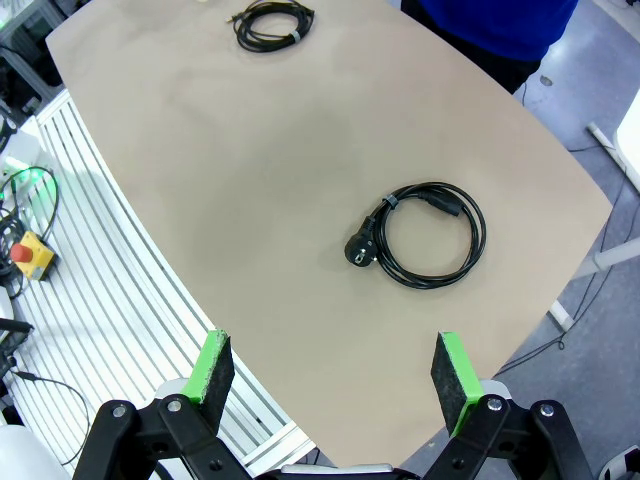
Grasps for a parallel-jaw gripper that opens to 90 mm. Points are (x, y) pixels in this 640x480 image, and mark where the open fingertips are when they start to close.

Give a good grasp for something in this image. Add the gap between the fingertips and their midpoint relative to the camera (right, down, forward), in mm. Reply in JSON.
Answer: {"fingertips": [[376, 196], [398, 216]], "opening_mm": 39, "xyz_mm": [88, -54, 480]}

